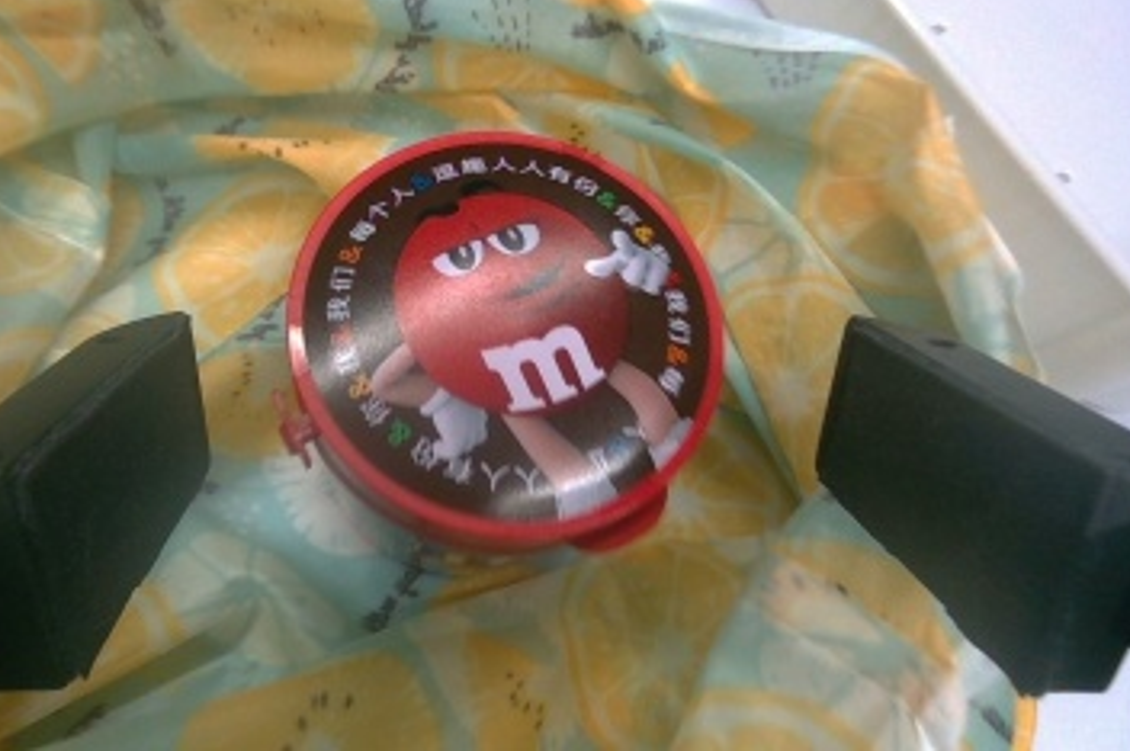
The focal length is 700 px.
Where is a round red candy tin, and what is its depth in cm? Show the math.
Location: (505, 312)
Edges: (290, 341), (720, 341)
Span in the image = 720 − 290 = 430 px
Actual span ≈ 6.2 cm
Distance from the camera = focal length × actual span / span in the image = 700 × 6.2 / 430 = 10.1 cm
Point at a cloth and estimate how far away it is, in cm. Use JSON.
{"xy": [133, 123], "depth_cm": 16.4}
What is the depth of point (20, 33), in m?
0.139
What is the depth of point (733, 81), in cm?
15.2
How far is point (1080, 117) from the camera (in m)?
0.232
